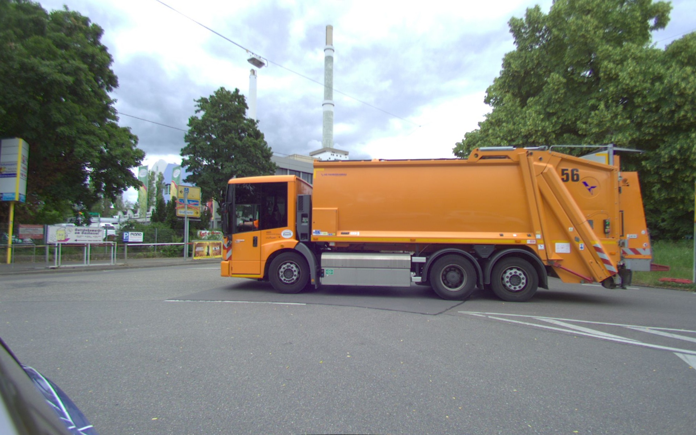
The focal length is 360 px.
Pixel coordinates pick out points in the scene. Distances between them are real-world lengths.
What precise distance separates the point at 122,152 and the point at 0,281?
8.93 metres

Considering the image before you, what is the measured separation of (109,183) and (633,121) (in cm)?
2588

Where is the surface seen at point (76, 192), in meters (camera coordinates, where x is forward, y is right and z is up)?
(18.40, -13.54, 1.17)

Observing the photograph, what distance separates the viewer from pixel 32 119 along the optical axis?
1516cm

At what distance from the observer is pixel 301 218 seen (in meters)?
8.84

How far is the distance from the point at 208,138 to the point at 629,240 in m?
26.3

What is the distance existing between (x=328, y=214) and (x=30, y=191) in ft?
56.4

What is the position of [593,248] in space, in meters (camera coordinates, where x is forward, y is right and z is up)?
(7.74, 5.37, -0.67)

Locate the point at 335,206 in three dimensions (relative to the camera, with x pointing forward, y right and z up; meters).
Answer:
(10.51, -0.21, 0.27)

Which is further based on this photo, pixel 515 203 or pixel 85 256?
pixel 85 256

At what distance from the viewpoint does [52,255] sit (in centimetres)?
1653

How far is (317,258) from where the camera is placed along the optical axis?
341 inches

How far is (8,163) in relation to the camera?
49.0 ft

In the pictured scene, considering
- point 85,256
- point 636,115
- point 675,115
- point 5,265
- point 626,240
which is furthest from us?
point 85,256

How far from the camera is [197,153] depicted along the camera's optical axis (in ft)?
80.6

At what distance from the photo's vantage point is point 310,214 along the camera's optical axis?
344 inches

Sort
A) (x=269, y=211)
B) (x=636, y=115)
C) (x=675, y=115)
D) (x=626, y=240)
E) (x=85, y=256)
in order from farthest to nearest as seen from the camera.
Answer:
(x=85, y=256) > (x=636, y=115) > (x=675, y=115) > (x=269, y=211) > (x=626, y=240)

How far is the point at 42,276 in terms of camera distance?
39.8 ft

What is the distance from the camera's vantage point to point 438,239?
8121 millimetres

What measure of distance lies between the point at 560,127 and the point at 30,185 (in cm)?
2488

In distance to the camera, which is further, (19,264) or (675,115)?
(19,264)

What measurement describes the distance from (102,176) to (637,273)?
2323 centimetres
